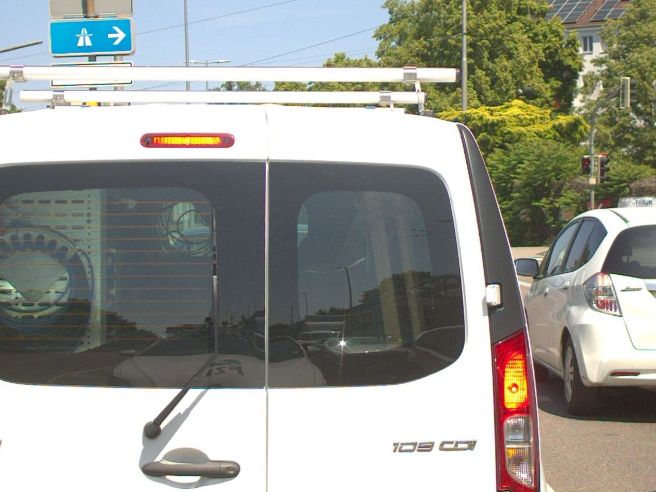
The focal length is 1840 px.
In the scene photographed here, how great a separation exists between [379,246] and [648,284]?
26.9 ft

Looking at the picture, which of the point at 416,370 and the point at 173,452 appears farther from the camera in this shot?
the point at 416,370

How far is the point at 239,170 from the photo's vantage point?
4.44 m

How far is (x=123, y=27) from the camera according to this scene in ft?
85.8

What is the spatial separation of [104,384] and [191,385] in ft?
0.69

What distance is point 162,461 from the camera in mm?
4387

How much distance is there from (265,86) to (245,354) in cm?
73

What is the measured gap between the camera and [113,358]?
483 cm

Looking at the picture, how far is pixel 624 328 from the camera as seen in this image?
1283cm

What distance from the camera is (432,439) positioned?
14.5ft

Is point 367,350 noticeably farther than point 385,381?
Yes

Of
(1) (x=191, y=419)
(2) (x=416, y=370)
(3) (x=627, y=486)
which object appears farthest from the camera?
(3) (x=627, y=486)

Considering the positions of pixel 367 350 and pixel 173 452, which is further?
pixel 367 350

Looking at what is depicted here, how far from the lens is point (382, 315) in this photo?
16.3 feet

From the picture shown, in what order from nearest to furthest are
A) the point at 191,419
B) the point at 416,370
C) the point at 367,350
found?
the point at 191,419 < the point at 416,370 < the point at 367,350

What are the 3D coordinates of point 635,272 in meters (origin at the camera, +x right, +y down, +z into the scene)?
(2.16, 0.19, 12.95)

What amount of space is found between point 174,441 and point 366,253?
87 cm

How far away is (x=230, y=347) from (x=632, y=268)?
9993 mm

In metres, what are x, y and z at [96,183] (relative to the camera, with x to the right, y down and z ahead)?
(-0.56, -0.15, 4.43)

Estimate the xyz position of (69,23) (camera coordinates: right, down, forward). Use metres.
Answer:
(-3.69, -3.16, 26.17)

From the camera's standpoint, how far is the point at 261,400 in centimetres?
444

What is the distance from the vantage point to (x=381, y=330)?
5.01 metres

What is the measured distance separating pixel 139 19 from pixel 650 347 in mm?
14961
